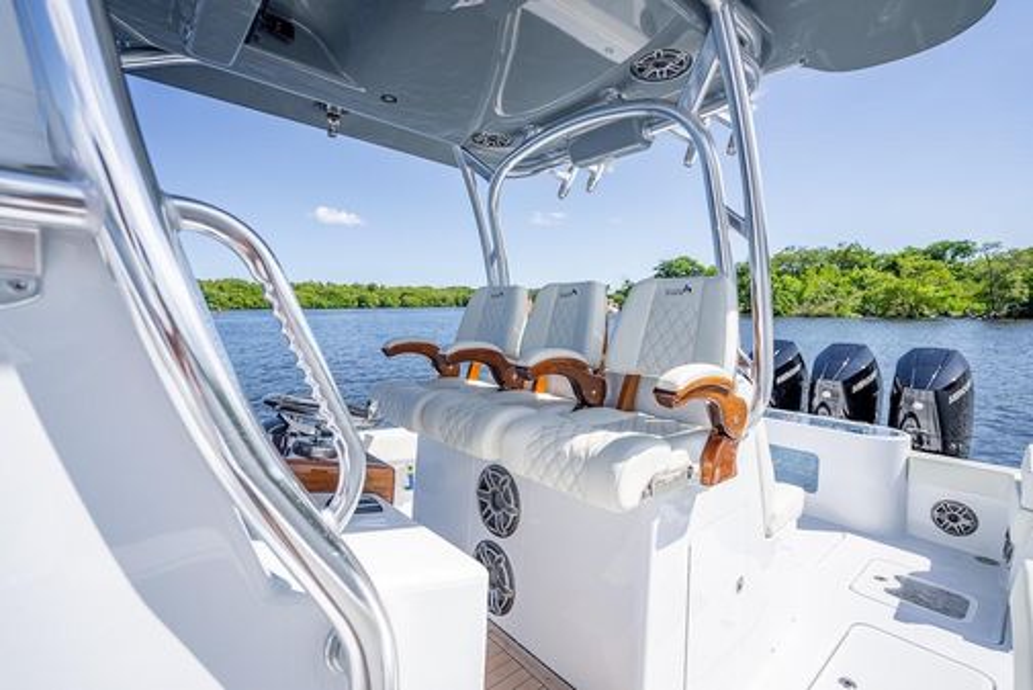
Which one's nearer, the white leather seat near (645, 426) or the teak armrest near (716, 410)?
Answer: the teak armrest
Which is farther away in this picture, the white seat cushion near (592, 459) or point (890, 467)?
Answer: point (890, 467)
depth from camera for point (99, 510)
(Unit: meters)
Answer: around 0.709 m
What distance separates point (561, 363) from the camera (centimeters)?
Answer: around 222.4 cm
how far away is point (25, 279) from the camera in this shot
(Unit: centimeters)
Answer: around 66.5 cm
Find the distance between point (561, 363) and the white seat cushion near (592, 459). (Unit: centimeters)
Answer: around 76.4 cm
